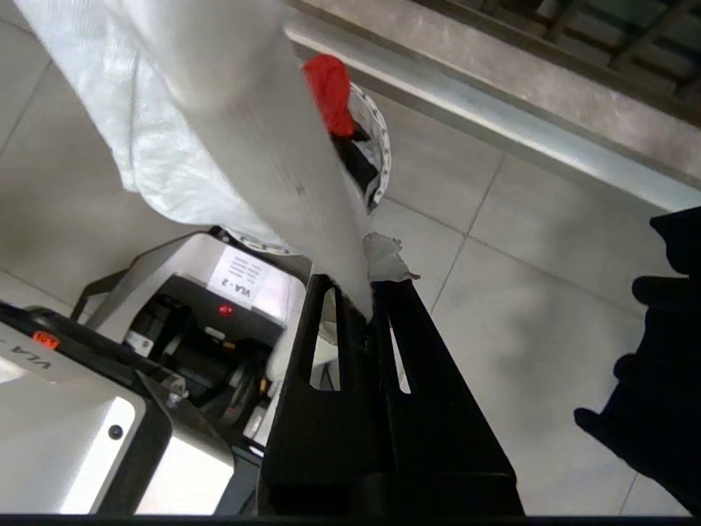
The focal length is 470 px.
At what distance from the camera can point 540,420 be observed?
3.303ft

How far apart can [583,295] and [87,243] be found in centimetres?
114.8

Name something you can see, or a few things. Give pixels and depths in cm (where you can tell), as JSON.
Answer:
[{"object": "basket", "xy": [384, 157]}, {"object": "red cloth", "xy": [329, 91], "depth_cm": 77.3}]

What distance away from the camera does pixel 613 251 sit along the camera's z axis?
40.01 inches

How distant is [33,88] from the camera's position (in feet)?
3.792

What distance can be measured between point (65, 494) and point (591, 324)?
992 millimetres

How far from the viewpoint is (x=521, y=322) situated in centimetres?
102.5

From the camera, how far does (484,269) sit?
1029mm

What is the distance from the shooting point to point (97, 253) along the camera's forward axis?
1.125 meters

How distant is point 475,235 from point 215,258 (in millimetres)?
547

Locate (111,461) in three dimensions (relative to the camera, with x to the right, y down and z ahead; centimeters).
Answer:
(-17.1, 14.1, 32.3)

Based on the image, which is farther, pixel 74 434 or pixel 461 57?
pixel 461 57

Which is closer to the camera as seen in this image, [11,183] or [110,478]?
[110,478]

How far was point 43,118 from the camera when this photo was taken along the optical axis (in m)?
1.151

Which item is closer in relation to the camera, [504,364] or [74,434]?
[74,434]

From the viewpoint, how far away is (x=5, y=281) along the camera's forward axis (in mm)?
1136

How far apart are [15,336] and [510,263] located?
2.975 ft

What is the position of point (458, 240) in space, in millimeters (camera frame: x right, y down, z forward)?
(230, -48, 1039)
